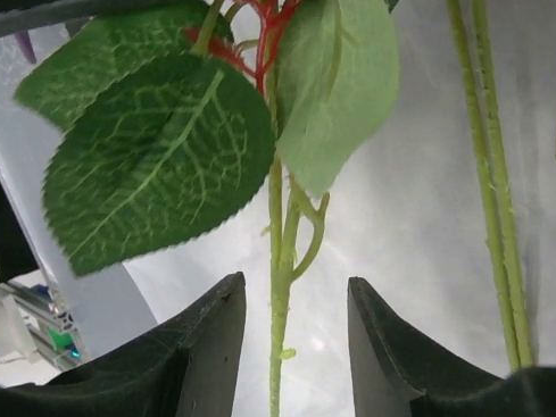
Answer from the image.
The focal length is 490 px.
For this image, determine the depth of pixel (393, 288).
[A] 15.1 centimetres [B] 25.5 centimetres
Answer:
B
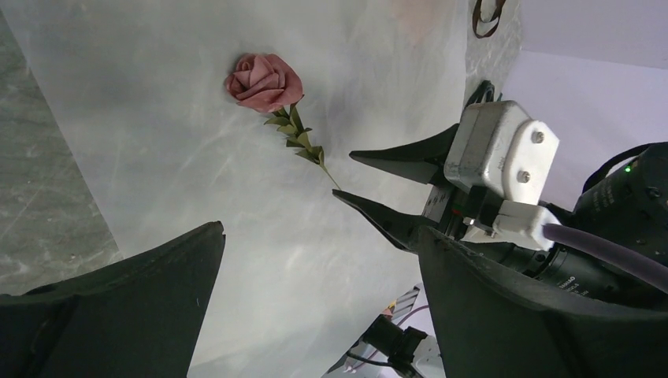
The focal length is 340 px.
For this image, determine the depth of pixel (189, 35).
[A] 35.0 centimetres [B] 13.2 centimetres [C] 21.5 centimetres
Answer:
C
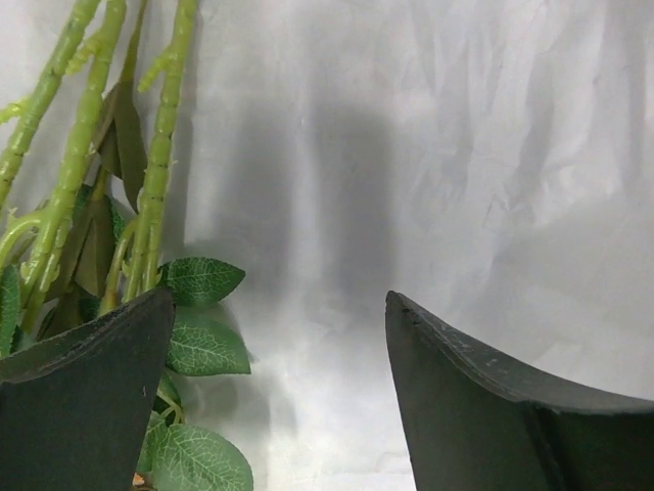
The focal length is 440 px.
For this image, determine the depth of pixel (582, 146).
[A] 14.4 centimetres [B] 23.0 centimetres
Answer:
A
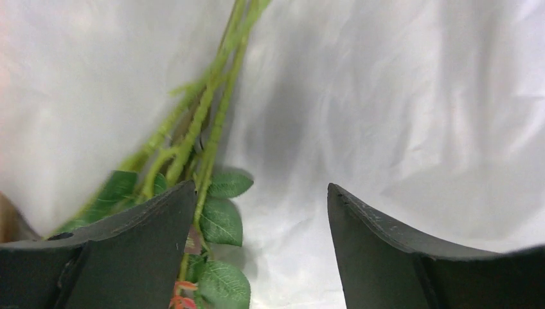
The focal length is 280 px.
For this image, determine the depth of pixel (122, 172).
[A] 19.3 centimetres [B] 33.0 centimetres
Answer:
A
